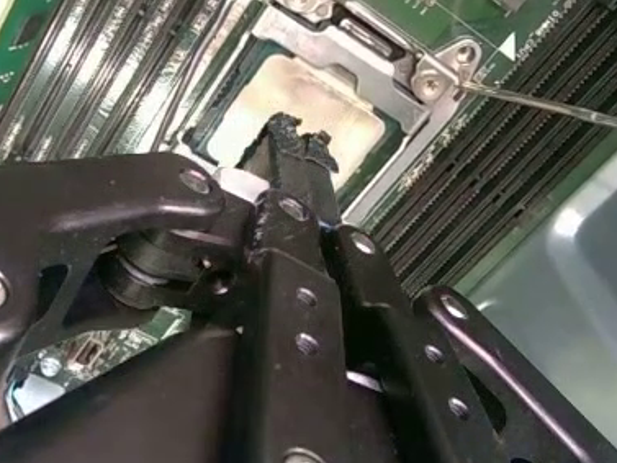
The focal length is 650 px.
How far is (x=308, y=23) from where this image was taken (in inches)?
7.13

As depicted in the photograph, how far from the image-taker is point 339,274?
0.387 ft

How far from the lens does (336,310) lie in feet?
0.31

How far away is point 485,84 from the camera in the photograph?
0.20m

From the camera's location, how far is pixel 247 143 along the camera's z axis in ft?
0.64

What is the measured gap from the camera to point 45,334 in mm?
91

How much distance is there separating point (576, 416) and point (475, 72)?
0.12 meters

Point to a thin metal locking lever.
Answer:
(571, 112)

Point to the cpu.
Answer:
(285, 108)

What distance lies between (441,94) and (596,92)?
4.8 centimetres

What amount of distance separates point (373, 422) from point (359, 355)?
17 millimetres

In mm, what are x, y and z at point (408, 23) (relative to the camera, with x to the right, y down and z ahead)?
(28, -60, 187)

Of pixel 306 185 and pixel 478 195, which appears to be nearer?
pixel 306 185

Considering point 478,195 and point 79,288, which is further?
point 478,195

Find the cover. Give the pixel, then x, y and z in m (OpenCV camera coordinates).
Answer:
(351, 25), at (0.012, -0.058, 0.181)

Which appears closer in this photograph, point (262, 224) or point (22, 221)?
point (22, 221)

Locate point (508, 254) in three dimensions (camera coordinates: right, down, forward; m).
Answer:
(0.068, 0.008, 0.233)

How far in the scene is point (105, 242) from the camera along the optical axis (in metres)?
0.09

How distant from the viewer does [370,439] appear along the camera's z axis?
0.08m

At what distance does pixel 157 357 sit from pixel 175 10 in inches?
4.98
